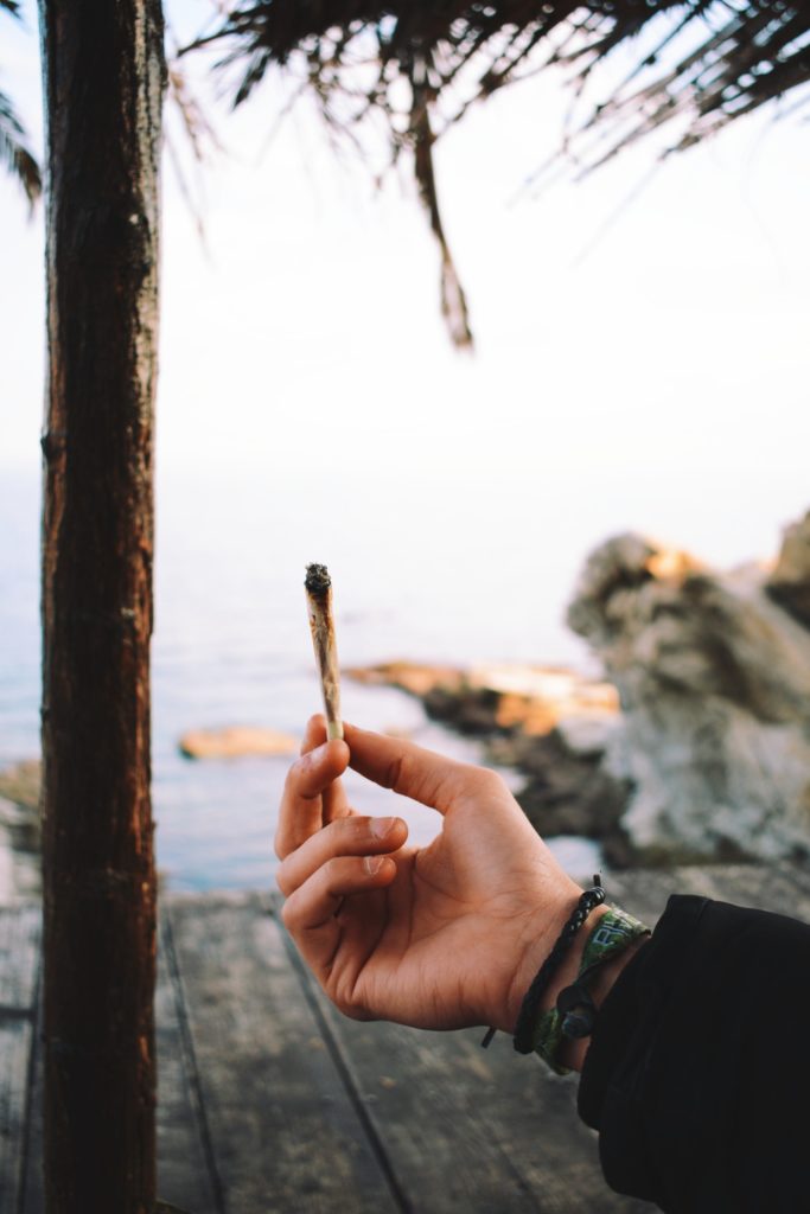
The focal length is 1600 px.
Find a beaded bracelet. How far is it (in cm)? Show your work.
Location: (554, 966)
Edges: (515, 1048), (598, 873)
Size in the image = √((598 - 515)² + (1048 - 873)²) = 194 px
Real size ≈ 6.2 cm
Distance = focal length · real size / size in the image = 1600 · 6.2 / 194 = 51.1 cm
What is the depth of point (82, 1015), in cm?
59.7
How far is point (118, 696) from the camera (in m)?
0.58
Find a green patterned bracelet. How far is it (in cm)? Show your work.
Location: (578, 992)
Edges: (543, 1060), (625, 911)
Size in the image = √((625 - 543)² + (1060 - 911)²) = 170 px
Real size ≈ 5.4 cm
Distance = focal length · real size / size in the image = 1600 · 5.4 / 170 = 50.8 cm
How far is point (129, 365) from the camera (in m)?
0.57
